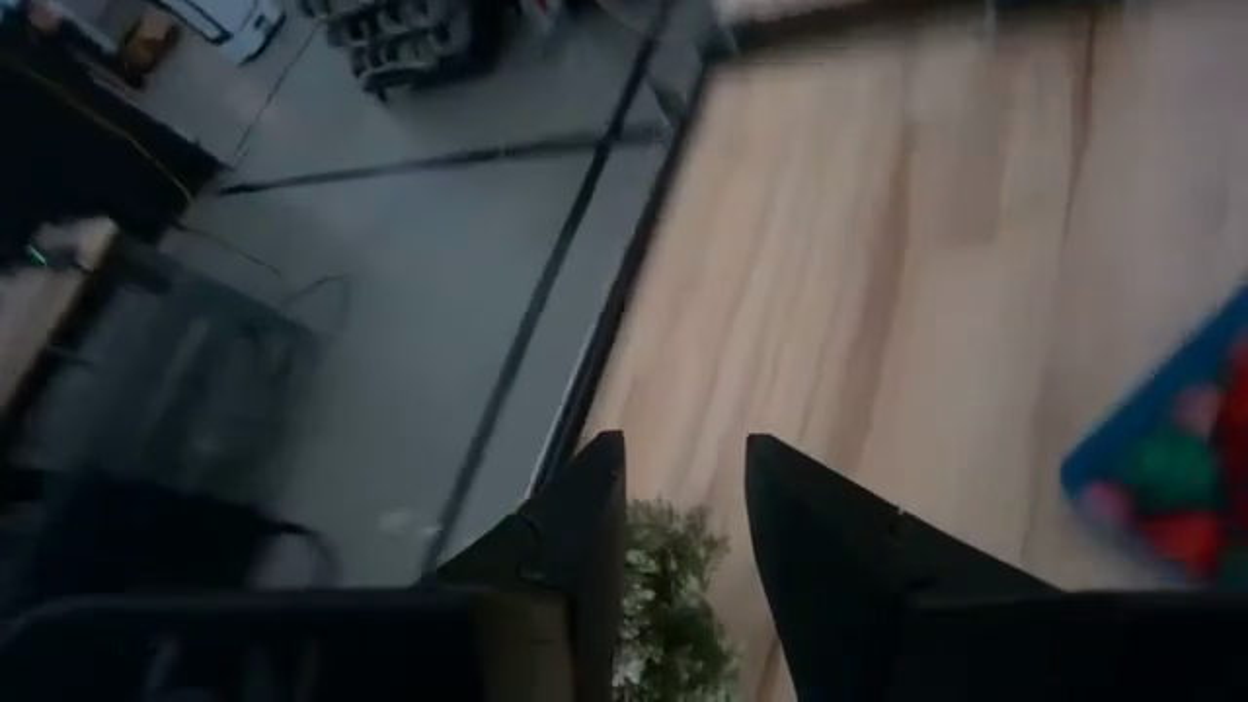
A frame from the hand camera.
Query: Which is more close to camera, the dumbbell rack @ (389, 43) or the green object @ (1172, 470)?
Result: the green object
